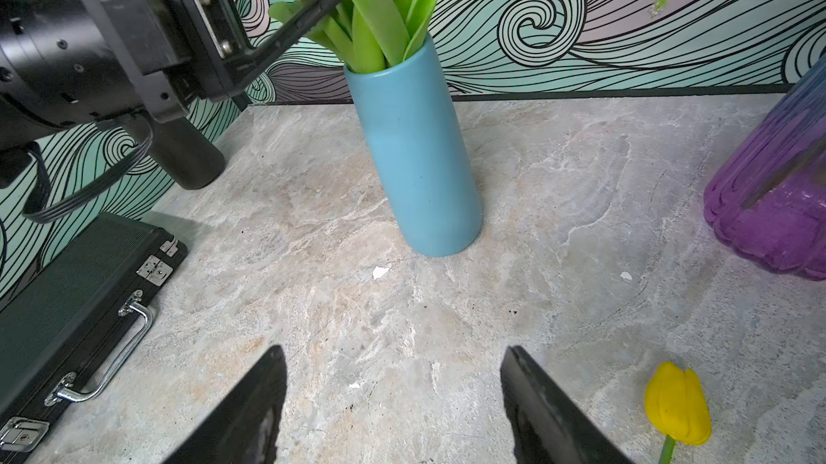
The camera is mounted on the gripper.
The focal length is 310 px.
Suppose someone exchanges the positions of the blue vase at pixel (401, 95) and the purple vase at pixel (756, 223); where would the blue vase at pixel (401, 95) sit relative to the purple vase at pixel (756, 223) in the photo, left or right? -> Right
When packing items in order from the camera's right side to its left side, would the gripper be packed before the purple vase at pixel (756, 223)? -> No
